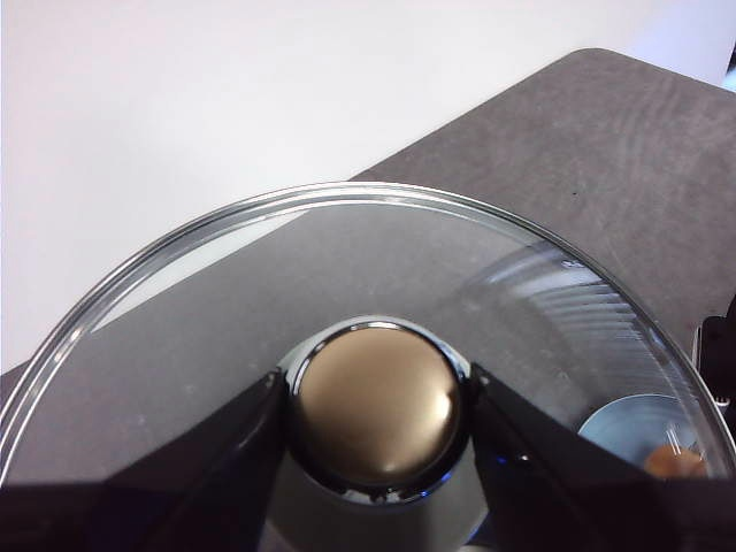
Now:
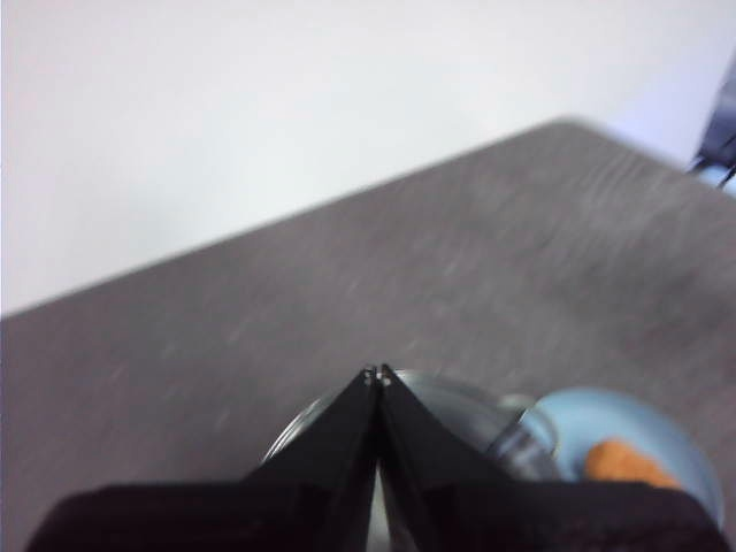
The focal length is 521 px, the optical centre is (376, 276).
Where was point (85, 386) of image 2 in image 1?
[122, 434]
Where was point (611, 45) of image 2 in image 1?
out of view
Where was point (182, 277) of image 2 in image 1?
[202, 296]
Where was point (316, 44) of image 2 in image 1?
[305, 20]
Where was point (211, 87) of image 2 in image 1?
[196, 92]
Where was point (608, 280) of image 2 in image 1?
[664, 244]
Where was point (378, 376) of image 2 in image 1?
on the gripper
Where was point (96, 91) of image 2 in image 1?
[73, 121]
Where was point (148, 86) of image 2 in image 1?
[128, 105]
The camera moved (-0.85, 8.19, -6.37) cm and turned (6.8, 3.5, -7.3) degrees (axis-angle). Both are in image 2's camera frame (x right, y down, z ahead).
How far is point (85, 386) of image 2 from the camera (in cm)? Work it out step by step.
Match in image 1: (122, 434)
Lens distortion: small
Corrected for the turn = (122, 434) rotated by (-6.8, -3.5, 7.3) degrees = (46, 472)
Disparity in y = 472 - 386 = 86 px
Pixels from centre = 472 - 276 = 196 px
Depth = (focal length * move down - pixels from centre * move ahead) / disparity = (521 * 8.19 - 196 * (-6.37)) / 86 = (4266.99 - (-1248.52)) / 86 = 5515.51 / 86 = 64.1 cm
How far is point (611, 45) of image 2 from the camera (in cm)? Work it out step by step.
Match in image 1: out of view, so can't triangulate
Estimated depth ~ 118.1 cm
